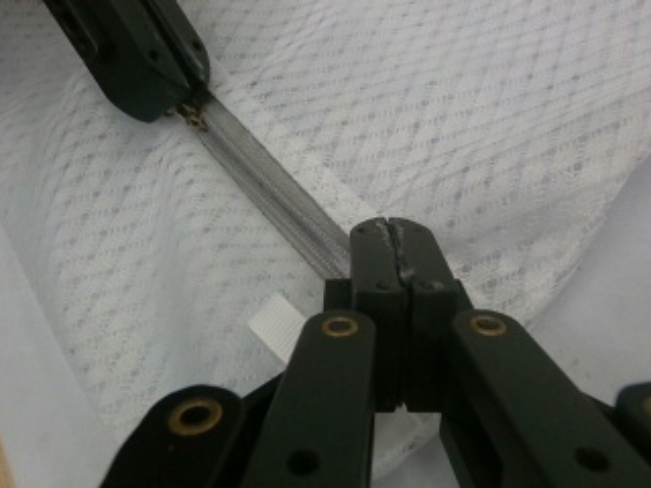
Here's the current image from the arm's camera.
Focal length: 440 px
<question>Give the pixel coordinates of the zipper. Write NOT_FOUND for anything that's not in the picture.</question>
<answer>(267, 192)</answer>
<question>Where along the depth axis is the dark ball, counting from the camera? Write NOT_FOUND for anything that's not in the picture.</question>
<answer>NOT_FOUND</answer>
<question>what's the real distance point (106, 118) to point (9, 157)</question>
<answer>about 4.4 centimetres</answer>
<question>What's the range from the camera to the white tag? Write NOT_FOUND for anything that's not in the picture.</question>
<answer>about 8.4 centimetres</answer>
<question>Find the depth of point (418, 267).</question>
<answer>about 8.0 centimetres</answer>
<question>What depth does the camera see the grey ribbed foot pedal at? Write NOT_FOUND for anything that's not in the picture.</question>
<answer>NOT_FOUND</answer>
